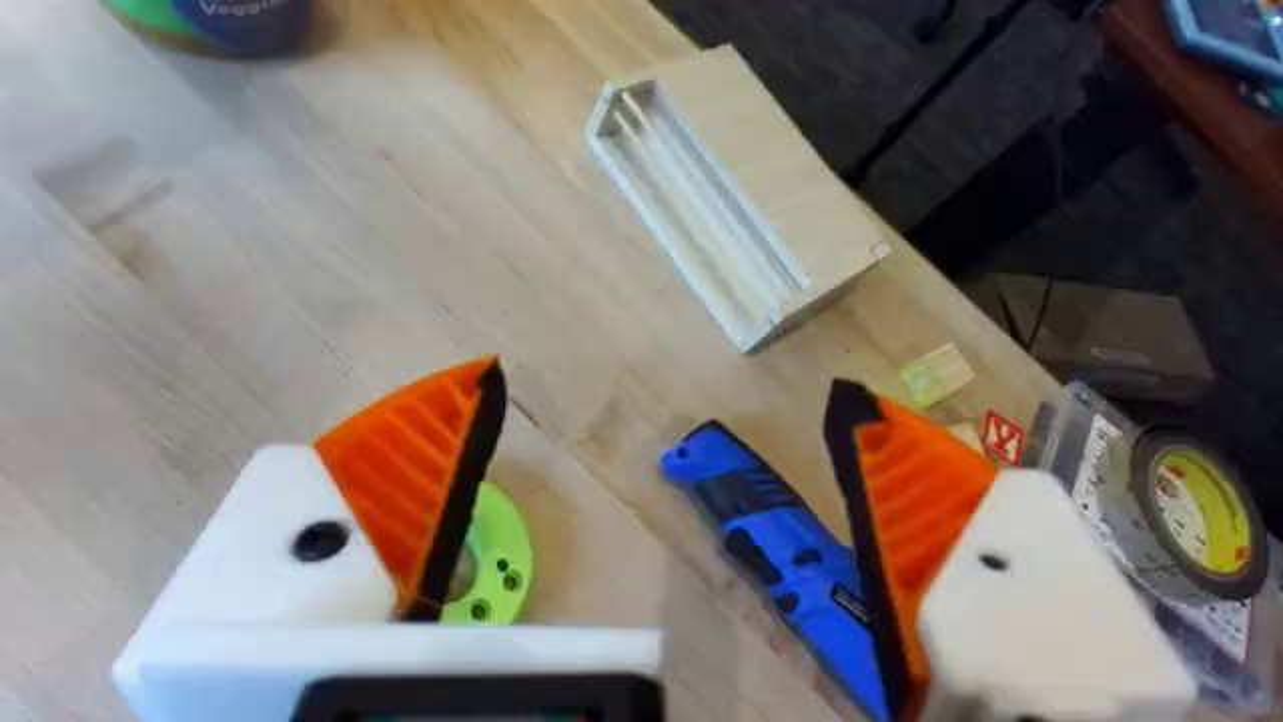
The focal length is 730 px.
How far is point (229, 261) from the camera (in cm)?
37.9
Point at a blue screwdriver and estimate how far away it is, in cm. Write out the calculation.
Pixel: (788, 558)
Edge pixels: (768, 595), (834, 540)
Apparent size = sqrt((834 - 768)**2 + (595 - 540)**2) = 86 px
Physical size ~ 4.5 cm
Distance = focal length * physical size / apparent size = 730 * 4.5 / 86 = 38.2 cm
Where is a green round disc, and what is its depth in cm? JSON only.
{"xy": [488, 574], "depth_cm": 34.6}
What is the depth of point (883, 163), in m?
1.982
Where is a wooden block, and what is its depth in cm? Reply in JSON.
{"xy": [732, 185], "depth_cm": 45.6}
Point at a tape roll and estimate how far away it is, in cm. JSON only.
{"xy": [1187, 500], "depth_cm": 49.7}
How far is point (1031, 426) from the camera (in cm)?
52.6
